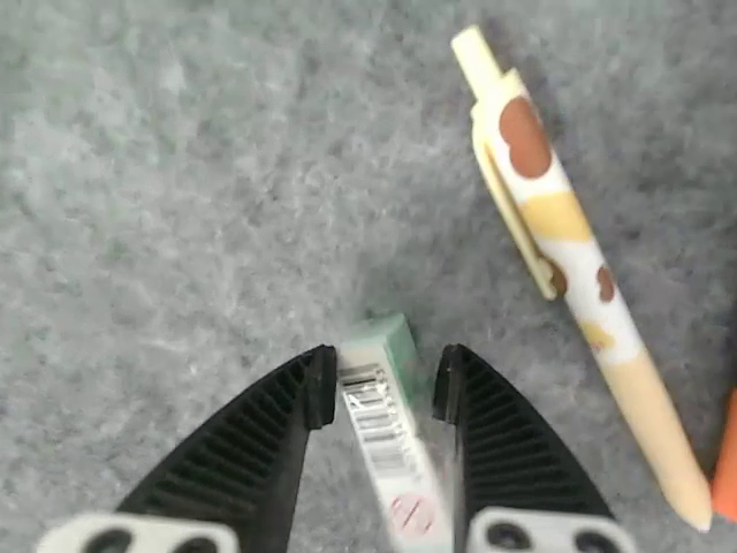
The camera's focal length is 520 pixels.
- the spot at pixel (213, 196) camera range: 11.6 centimetres
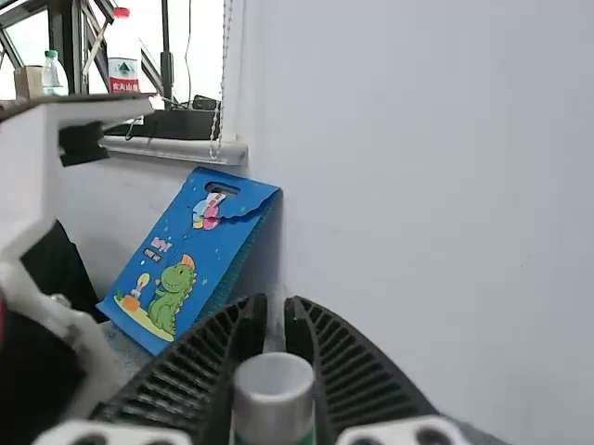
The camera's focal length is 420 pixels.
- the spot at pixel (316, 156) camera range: 53.6 centimetres
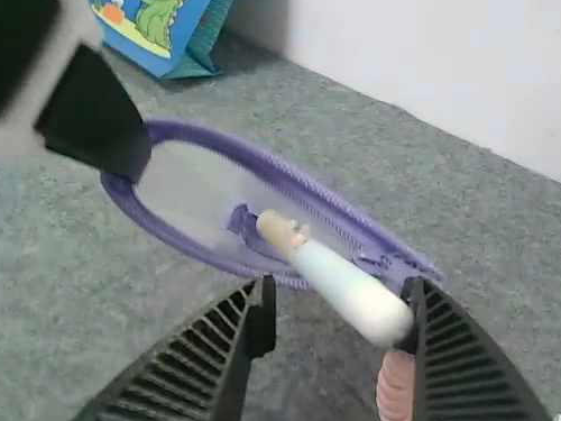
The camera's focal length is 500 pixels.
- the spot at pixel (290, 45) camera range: 62.3 centimetres
